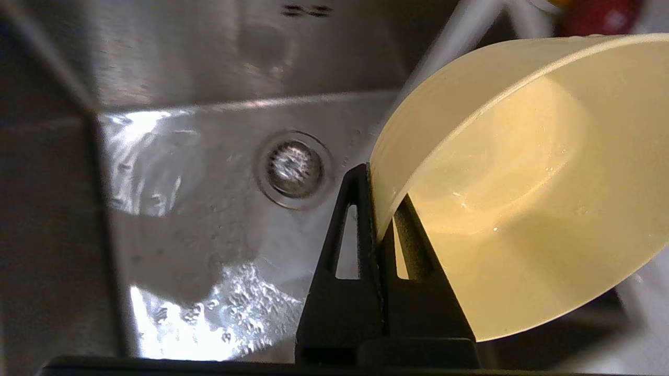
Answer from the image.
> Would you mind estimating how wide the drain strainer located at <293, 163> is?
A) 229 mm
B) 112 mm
B
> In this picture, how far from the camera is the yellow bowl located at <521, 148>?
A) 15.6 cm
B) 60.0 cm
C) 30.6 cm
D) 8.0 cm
A
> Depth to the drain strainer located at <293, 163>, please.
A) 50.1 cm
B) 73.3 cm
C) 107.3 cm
A
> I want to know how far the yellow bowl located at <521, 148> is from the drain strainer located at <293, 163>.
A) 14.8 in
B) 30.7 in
A
